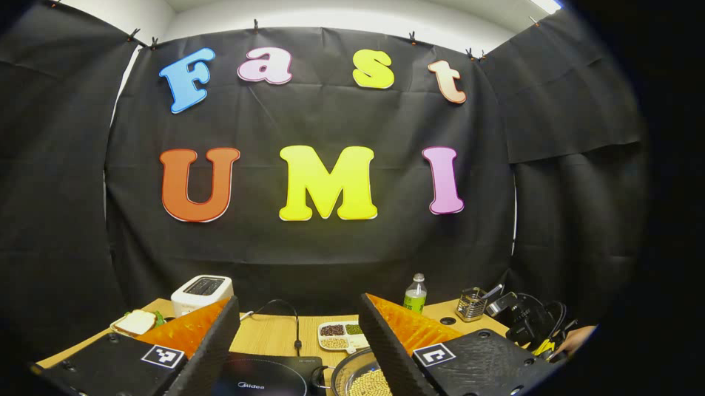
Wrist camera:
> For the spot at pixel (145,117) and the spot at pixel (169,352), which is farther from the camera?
the spot at pixel (145,117)
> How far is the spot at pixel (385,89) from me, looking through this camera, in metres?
around 0.892 m
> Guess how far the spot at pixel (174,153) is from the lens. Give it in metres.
around 0.689 m
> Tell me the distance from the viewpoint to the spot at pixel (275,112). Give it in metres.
around 0.809 m
